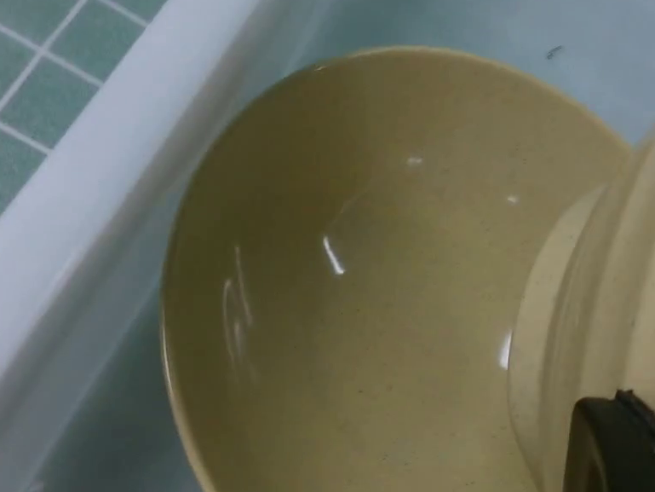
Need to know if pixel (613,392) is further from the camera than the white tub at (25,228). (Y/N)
N
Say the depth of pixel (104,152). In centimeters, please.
19.7 cm
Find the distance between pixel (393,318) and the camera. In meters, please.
0.326 m
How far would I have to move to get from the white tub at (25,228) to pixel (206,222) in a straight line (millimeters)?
83 mm
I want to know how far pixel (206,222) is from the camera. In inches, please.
10.3 in
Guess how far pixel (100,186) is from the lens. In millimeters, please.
193 mm
